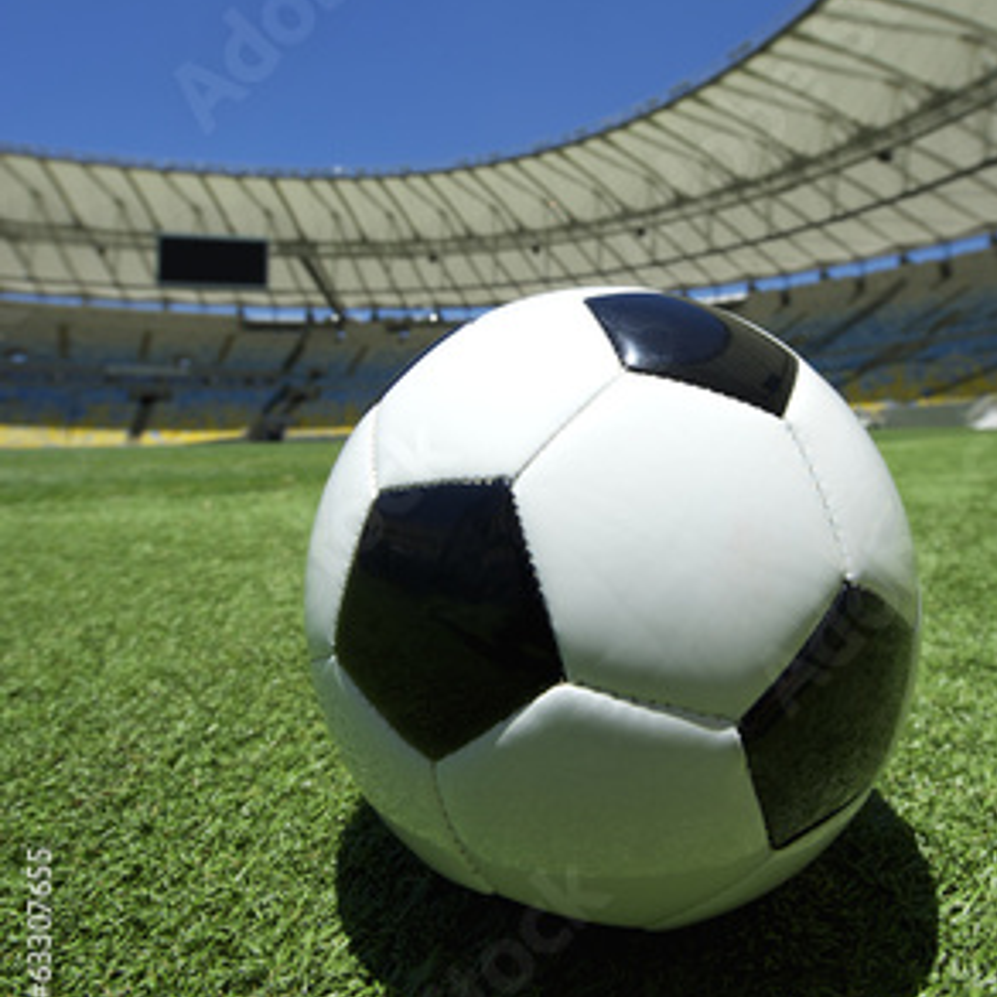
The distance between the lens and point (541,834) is three hundred seventeen millimetres.
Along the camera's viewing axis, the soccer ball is three hundred fifteen millimetres out.
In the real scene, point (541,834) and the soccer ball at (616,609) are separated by seventy-eight millimetres, point to point.
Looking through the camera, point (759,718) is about three hundred twenty-one millimetres away.
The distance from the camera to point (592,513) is three hundred twenty-six millimetres.
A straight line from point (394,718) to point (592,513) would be one hundred four millimetres long.
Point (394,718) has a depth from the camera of three hundred forty-three millimetres.
